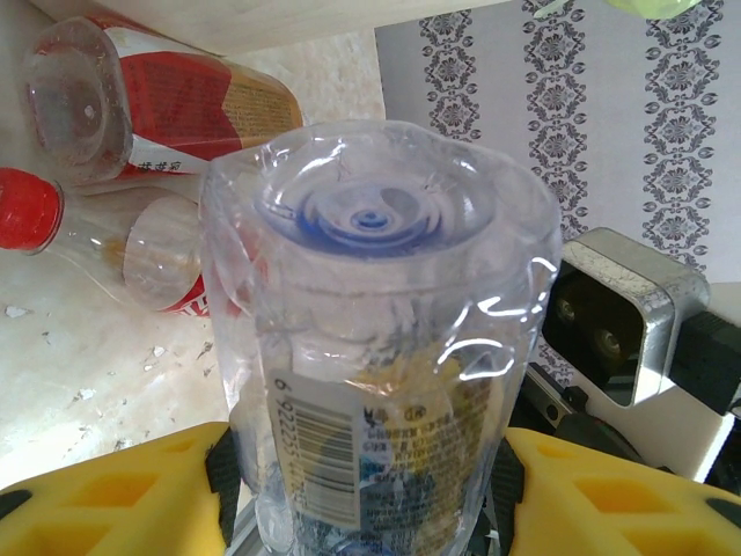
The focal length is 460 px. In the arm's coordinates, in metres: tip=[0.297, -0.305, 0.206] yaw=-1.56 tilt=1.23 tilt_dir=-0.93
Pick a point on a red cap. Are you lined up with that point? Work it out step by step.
Red cap: pixel (23, 209)
Where the gripper would land if it went straight down: left of the picture
Error right in the picture ≈ 0.007 m
Error up in the picture ≈ 0.069 m
Picture right, in the arm's axes = (cos(yaw), sin(yaw)) = (cos(-1.56), sin(-1.56)) = (0.011, -1.000)
Picture up, in the arm's axes = (-sin(yaw), cos(yaw)) = (1.000, 0.011)
Move = error right × picture right + error up × picture up = 0.007 × (0.011, -1.000) + 0.069 × (1.000, 0.011) = (0.069, -0.006) m
New position = tip + move = (0.297, -0.305) + (0.069, -0.006) = (0.366, -0.311) m
Length of the move = √(0.069² + (-0.006)²) = 0.069 m
Lined up (within 0.02 m)? 0.069 ≥ 0.02, so no
